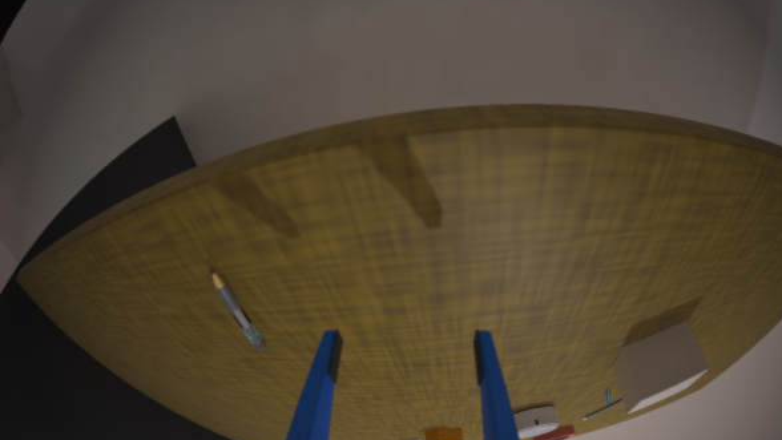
L/R offset to the pen at 237,310 from the tips?
left 4.7 in

The can at 536,420: still ahead of the fingertips after they advance 0.74 in in the direction they face? Yes or no?
yes

The block at 443,436 — how far ahead of the fingertips along the approach axis?
1.5 in

